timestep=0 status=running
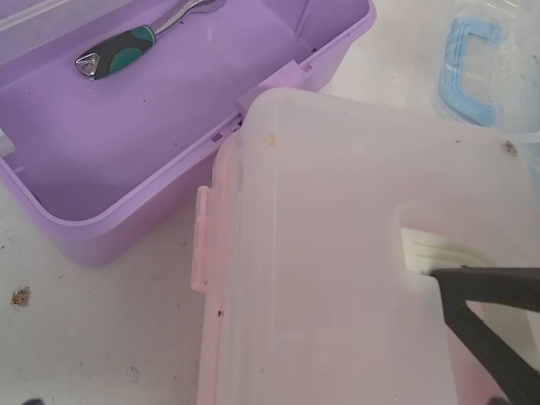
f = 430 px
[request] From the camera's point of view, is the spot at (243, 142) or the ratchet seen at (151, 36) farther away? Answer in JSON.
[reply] {"result": "ratchet seen at (151, 36)"}
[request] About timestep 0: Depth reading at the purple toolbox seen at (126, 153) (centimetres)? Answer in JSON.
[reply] {"result_cm": 29.6}
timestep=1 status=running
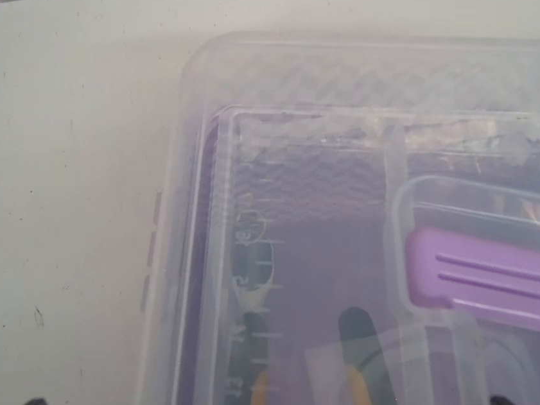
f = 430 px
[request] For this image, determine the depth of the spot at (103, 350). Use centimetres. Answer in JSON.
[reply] {"result_cm": 21.7}
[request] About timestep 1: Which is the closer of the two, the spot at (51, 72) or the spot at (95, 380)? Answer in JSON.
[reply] {"result": "spot at (95, 380)"}
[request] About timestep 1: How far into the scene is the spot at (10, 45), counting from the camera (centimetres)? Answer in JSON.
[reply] {"result_cm": 28.8}
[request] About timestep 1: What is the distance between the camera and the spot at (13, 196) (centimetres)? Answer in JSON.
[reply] {"result_cm": 24.3}
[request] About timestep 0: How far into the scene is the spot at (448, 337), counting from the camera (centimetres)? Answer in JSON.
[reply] {"result_cm": 18.9}
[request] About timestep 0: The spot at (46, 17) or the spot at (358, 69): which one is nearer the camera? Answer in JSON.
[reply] {"result": "spot at (46, 17)"}
